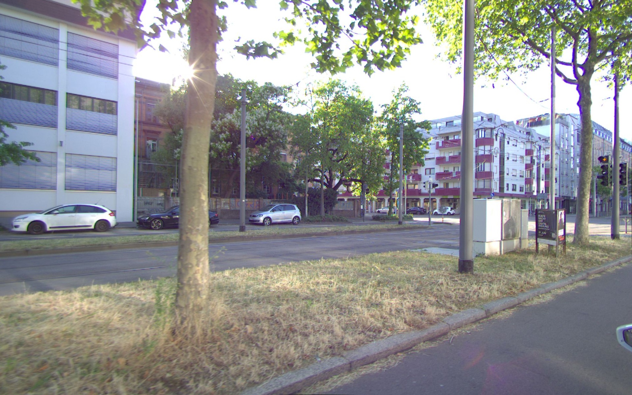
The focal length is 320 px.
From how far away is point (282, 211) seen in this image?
80.0 feet

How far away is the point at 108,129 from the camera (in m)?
22.0

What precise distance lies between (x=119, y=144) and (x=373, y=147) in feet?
68.8

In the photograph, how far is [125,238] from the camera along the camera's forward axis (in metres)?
11.0

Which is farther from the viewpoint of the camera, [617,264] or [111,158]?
[111,158]

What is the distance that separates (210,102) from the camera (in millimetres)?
2867

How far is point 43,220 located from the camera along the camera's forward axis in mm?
15689

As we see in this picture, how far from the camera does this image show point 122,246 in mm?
10379

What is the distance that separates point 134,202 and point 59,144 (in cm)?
549

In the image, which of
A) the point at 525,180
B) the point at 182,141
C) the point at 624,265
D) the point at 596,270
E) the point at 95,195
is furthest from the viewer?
the point at 525,180

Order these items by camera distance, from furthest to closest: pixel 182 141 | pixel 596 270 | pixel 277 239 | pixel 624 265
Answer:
pixel 277 239 > pixel 624 265 > pixel 596 270 > pixel 182 141

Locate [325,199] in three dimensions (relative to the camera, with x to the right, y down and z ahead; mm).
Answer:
(727, -8, 33789)

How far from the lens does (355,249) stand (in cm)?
1049

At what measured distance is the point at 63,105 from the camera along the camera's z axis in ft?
67.3

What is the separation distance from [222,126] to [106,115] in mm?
7578

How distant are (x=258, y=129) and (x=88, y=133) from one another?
38.2ft

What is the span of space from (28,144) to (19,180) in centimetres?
211

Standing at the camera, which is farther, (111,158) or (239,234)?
(111,158)

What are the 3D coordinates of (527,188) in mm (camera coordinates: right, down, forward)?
(42342, -2286, 65615)

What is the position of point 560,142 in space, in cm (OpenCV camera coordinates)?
(5961, -1360, 7984)

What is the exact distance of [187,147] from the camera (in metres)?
2.83

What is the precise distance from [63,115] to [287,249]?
1931 cm

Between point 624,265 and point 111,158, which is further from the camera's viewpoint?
point 111,158
